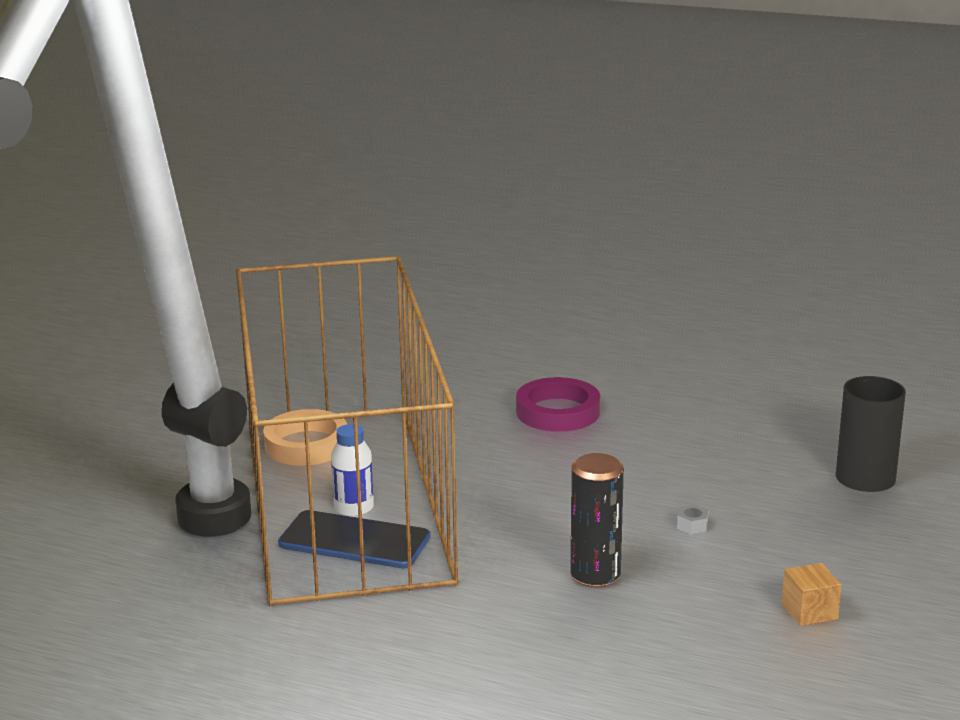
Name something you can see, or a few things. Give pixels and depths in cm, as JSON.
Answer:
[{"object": "phone", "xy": [346, 541], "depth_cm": 173.0}, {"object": "bottle", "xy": [347, 472], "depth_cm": 177.3}]

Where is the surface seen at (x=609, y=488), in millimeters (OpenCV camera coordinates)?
(130, 129, 1605)

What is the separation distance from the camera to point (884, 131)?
3093 mm

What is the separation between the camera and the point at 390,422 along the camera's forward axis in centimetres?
200.2

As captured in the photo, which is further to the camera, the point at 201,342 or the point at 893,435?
the point at 893,435

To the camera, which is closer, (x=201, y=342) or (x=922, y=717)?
(x=922, y=717)

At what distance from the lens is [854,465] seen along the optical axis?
182.2 centimetres

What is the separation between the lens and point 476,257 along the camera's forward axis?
2.51 m

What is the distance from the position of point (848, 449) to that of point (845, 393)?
0.217 ft

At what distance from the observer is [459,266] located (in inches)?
97.64

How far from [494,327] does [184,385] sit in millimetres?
671

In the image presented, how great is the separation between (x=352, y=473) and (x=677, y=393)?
50.1 cm

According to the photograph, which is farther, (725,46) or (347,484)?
(725,46)

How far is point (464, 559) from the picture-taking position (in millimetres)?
1709

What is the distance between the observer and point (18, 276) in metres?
2.47

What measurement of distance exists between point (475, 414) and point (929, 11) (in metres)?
2.36

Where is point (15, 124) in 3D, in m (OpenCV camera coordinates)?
(-0.416, -0.211, 1.426)

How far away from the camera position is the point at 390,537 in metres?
1.74
